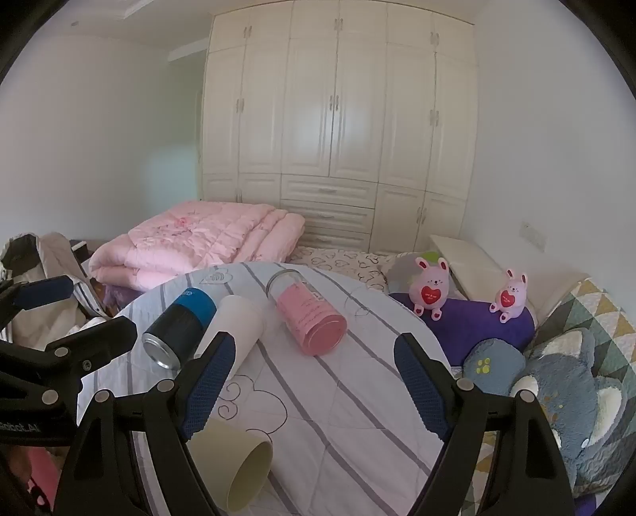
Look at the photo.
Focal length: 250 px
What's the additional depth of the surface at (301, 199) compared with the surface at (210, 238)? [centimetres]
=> 89.0 centimeters
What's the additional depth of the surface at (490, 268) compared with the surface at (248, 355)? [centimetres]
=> 85.7 centimeters
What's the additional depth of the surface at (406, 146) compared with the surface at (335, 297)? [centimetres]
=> 118.1 centimeters
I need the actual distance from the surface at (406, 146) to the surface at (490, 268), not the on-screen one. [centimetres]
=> 109.4 centimeters
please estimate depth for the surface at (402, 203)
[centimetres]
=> 182.7 centimeters
